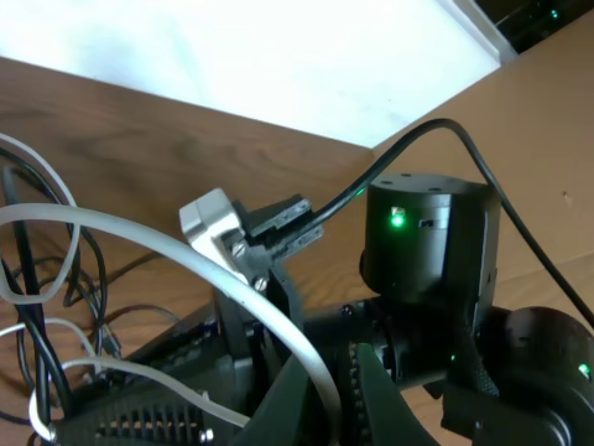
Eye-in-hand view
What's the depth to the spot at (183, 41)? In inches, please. Roughly 20.8 in
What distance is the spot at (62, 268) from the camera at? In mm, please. Roughly 434 mm
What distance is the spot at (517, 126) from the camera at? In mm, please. Roughly 766 mm
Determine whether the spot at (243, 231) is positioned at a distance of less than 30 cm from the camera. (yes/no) Yes
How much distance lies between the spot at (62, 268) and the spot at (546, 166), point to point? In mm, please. Roughly 795 mm
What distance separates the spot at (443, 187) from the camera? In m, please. Roughly 0.205 m
